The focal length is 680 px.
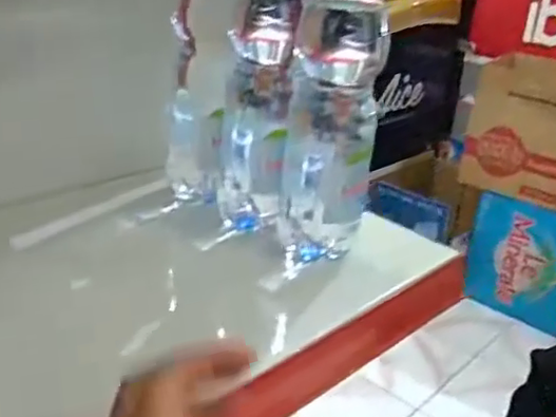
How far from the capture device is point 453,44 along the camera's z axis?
2145mm

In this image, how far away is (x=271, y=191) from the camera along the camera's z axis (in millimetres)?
540

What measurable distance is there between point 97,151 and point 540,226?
149.9 cm

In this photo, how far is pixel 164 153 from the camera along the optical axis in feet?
1.876

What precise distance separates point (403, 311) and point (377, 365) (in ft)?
3.708

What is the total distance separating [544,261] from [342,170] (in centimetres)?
143.5

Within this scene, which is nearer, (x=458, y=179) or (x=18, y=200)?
(x=18, y=200)

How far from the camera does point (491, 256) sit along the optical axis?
1884 mm

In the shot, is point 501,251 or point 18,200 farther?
point 501,251

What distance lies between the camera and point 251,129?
0.529 m

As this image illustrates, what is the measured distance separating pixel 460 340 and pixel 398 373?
0.183 meters

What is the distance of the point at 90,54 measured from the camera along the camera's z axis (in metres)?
0.541

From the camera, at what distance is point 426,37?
86.62 inches

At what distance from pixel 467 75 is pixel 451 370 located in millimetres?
880

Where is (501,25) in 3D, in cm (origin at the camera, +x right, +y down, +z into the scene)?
(67.2, -54.8, 201.3)

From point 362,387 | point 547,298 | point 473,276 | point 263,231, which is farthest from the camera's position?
point 473,276

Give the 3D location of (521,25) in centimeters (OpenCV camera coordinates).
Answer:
(71.3, -53.4, 195.8)

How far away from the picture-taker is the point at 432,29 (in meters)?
2.203

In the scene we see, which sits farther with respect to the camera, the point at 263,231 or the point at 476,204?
the point at 476,204

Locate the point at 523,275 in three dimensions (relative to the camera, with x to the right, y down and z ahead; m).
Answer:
(0.656, 0.177, 1.806)

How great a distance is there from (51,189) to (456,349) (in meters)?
1.352

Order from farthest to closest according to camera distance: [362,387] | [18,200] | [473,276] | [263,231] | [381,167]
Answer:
1. [381,167]
2. [473,276]
3. [362,387]
4. [263,231]
5. [18,200]

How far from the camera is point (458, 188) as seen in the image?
2041 millimetres
